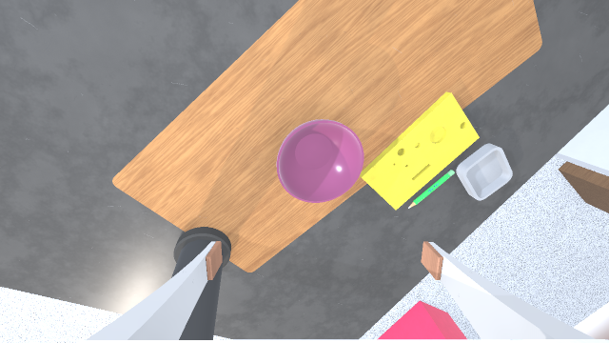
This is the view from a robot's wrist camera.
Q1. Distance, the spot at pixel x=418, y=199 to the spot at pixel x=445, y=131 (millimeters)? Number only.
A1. 133

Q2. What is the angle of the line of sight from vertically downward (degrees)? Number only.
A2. 28

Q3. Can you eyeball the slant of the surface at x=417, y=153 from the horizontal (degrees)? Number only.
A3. 0

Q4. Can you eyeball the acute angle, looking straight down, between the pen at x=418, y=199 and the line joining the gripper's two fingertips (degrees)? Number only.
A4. 44

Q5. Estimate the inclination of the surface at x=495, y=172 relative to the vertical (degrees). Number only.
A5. 89

